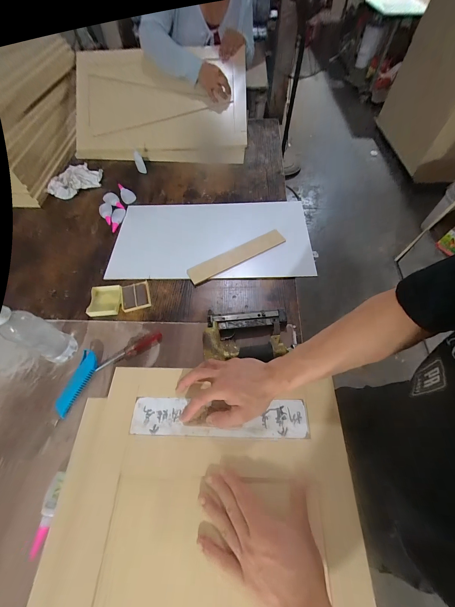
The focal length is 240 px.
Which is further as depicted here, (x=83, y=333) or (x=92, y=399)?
(x=83, y=333)

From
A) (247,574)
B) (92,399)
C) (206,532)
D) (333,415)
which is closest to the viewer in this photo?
(247,574)

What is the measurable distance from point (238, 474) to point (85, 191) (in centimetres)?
92.3

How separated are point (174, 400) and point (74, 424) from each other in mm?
215

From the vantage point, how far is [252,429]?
37.7 cm

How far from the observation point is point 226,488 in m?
0.336

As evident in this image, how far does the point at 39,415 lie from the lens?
46.0 centimetres

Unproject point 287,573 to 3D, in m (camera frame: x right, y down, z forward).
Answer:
(0.066, 0.297, 0.262)

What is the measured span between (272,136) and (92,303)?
0.990 meters

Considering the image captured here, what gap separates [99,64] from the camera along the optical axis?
86.2 centimetres

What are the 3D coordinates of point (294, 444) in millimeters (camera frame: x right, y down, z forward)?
(102, 216, 364)

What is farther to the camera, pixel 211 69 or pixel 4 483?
pixel 211 69

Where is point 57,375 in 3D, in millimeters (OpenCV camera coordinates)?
(-355, 151, 497)

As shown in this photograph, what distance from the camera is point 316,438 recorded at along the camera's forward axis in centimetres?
36.3

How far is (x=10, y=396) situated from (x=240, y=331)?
0.481m

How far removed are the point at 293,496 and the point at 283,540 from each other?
5.3 cm

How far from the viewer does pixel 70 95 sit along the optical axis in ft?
2.649

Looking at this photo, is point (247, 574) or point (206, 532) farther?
point (206, 532)

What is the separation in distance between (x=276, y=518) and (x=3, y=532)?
0.438 m

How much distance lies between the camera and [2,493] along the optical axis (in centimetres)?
40.5

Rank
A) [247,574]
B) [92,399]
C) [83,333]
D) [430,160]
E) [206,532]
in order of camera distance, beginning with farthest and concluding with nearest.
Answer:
[430,160] > [83,333] > [92,399] > [206,532] > [247,574]

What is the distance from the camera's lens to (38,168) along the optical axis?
2.397ft

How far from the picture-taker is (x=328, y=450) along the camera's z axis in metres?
0.353
